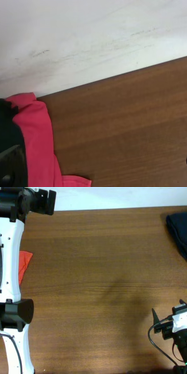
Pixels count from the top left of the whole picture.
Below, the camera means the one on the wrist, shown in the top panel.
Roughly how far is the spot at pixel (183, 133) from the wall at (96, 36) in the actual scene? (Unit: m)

Roughly 0.282 m in a straight line.

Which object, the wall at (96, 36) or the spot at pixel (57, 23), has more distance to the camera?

the wall at (96, 36)

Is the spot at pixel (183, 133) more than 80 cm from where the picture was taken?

No

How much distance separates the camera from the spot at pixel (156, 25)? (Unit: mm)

I'd estimate 303 mm.

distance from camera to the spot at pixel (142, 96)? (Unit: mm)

About 417 mm from the camera.

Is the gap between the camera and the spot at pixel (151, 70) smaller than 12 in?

No

